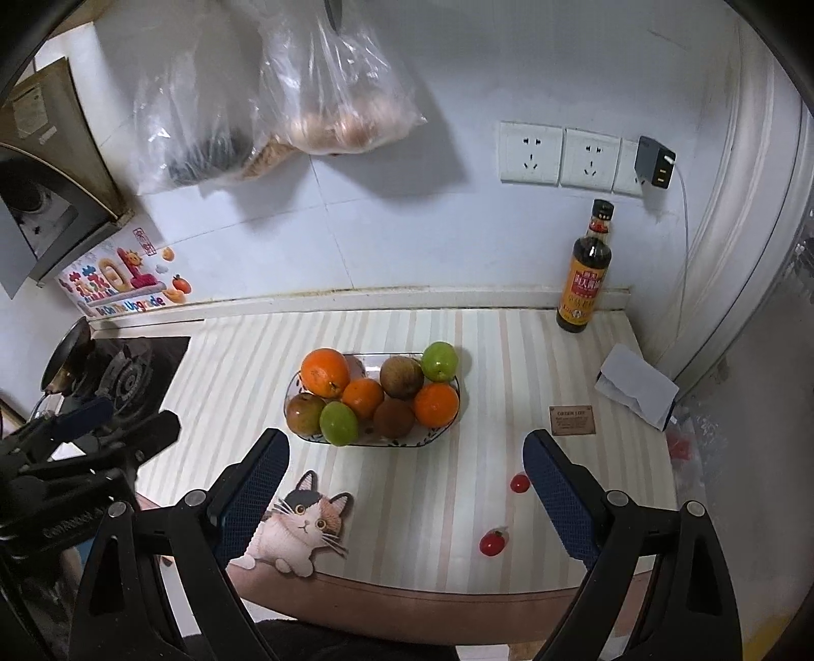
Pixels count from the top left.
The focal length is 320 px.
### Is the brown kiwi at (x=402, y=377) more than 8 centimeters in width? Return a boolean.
false

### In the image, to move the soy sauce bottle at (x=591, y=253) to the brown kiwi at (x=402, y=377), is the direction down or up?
down

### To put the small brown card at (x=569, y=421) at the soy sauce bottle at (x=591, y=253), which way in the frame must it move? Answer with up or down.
up

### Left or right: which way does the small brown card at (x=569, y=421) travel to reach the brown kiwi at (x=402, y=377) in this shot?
left

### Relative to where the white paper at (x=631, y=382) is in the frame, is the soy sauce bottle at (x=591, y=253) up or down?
up

